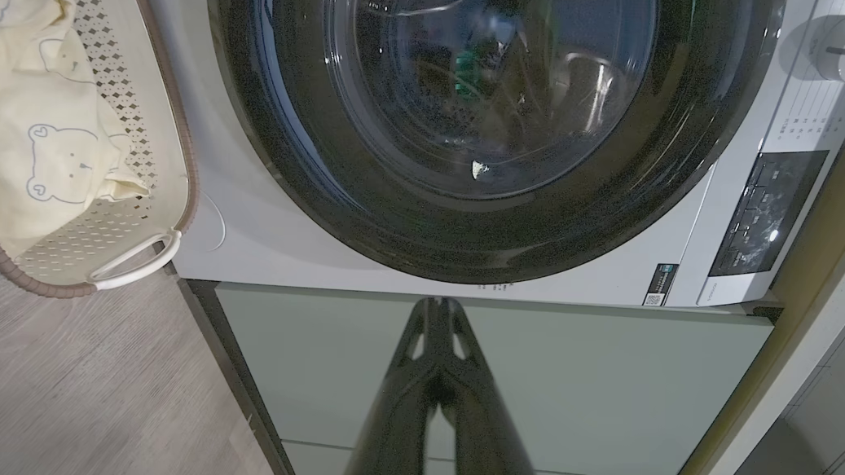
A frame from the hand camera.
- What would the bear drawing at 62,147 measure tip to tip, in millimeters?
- Approx. 66 millimeters
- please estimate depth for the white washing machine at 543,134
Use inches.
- Approx. 16.4 inches
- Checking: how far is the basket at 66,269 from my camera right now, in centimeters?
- Approx. 34.2 centimeters
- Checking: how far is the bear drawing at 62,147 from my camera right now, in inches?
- Approx. 13.7 inches
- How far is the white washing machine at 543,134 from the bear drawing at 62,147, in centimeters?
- Approx. 46.2 centimeters
